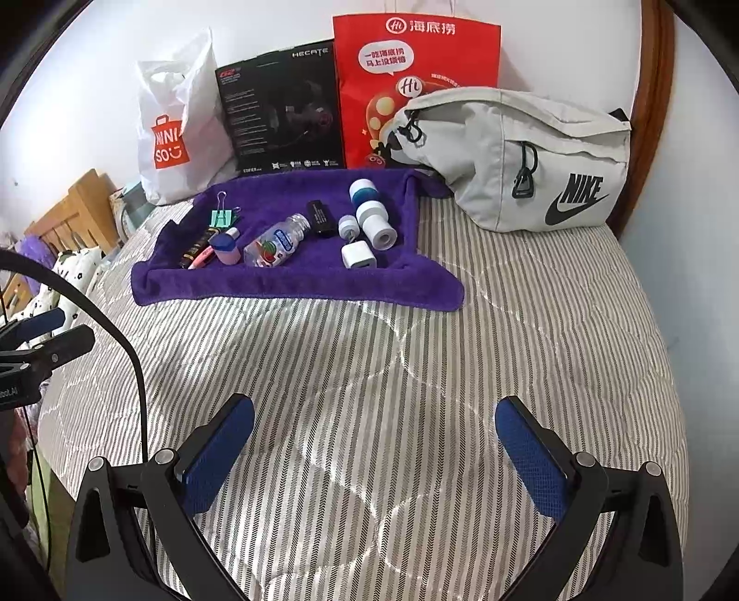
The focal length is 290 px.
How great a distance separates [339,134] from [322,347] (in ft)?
1.147

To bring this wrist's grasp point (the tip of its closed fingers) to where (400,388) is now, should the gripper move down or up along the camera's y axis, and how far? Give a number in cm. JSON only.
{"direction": "down", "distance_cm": 2.3}

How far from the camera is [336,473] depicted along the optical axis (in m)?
0.182

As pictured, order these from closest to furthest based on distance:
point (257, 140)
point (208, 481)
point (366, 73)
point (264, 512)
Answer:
1. point (208, 481)
2. point (264, 512)
3. point (366, 73)
4. point (257, 140)

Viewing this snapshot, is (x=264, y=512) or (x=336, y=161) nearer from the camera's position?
(x=264, y=512)

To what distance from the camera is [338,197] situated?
1.251 feet

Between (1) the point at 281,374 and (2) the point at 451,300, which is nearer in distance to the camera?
(1) the point at 281,374

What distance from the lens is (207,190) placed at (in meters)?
0.380

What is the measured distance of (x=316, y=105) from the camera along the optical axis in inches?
13.69

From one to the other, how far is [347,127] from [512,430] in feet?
1.457

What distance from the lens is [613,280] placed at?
0.281 meters

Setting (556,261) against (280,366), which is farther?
(556,261)

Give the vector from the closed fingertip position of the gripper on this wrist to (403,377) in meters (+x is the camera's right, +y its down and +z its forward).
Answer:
(0.021, 0.014, 0.098)

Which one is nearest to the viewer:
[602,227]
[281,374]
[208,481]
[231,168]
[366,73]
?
[208,481]

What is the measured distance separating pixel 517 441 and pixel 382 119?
417 millimetres

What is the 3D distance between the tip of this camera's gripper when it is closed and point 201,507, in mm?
91

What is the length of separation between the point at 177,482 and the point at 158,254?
1.173ft

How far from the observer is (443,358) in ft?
0.768

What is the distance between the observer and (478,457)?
183 millimetres

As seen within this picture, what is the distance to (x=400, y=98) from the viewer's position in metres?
0.310

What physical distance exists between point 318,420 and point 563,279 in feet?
0.997

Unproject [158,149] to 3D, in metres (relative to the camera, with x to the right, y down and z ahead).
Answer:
(-0.391, -0.297, 0.333)

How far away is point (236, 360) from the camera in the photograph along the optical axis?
241 millimetres

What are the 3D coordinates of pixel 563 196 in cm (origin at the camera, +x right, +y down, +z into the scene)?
(23.3, -14.6, 27.4)

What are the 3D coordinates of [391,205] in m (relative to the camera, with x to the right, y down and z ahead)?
(0.022, -0.147, 0.363)

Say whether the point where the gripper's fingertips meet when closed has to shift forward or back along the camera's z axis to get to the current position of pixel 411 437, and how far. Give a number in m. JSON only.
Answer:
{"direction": "forward", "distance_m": 0.067}

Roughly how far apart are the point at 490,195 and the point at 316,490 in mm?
334
